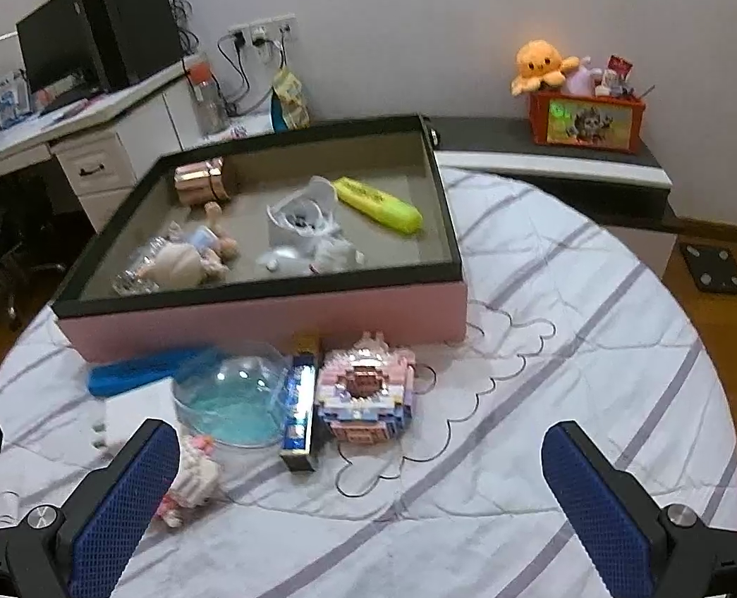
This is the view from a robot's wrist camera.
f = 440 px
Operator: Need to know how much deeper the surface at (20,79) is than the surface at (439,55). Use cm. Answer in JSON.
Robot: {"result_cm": 21.1}
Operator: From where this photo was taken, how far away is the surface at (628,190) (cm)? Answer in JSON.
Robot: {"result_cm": 96.8}
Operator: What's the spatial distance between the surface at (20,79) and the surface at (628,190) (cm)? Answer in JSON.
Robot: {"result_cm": 251.0}
